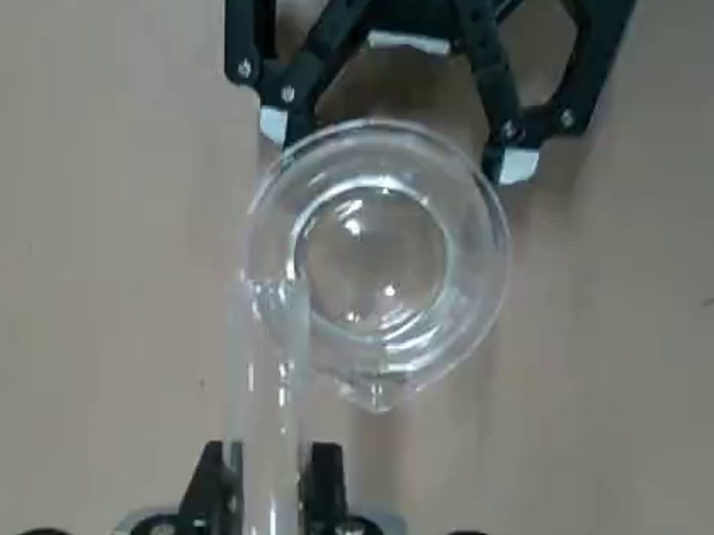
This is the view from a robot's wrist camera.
Tell me if the spot at x=179, y=216 is nearer to the camera than 130 mm. No
Estimate the extra distance from the camera to the spot at x=356, y=206 compared with the spot at x=213, y=466. Report lengths in mm. 57 mm.
distance from the spot at x=345, y=143 to the spot at x=249, y=274 in mm? Best guess: 46 mm.
